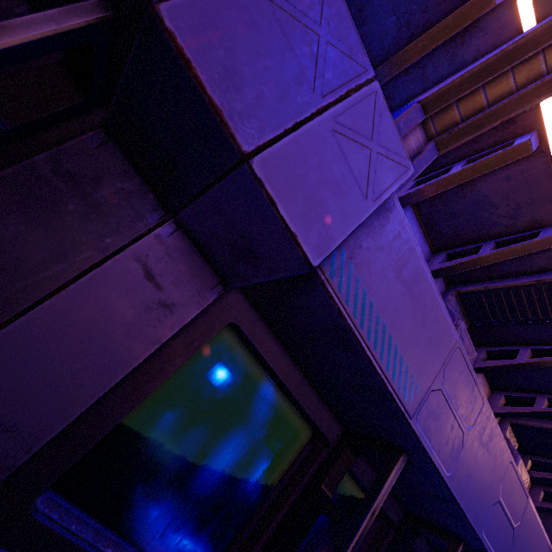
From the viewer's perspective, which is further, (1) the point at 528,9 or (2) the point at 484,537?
(2) the point at 484,537

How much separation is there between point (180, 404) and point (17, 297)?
96cm

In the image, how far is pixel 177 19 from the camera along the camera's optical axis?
2.44 ft

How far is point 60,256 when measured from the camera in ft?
3.47

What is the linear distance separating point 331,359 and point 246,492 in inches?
43.6

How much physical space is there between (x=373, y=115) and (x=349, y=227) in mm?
492

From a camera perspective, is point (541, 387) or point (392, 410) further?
point (541, 387)

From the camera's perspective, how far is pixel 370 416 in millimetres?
1665

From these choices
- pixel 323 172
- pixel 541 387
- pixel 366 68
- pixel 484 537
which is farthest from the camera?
pixel 541 387

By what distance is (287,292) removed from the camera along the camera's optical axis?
4.44ft

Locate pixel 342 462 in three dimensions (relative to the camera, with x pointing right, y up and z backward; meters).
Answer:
(0.46, -1.27, -1.88)

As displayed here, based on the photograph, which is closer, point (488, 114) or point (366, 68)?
point (366, 68)

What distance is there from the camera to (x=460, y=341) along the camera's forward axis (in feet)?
5.77

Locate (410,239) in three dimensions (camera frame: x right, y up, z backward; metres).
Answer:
(0.72, 0.20, -1.49)

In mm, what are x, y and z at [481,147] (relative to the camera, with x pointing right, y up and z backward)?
(1351, 847, -1812)

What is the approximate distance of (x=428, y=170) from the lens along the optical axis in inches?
80.1

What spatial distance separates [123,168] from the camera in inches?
45.8

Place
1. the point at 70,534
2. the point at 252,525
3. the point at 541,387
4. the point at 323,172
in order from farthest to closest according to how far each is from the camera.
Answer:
the point at 541,387 > the point at 252,525 > the point at 70,534 > the point at 323,172

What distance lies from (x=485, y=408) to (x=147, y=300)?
2311 mm

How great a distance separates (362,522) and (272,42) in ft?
7.48

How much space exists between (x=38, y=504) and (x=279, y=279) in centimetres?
142

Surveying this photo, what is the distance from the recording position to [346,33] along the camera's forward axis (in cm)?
106

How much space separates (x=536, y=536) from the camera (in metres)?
2.44
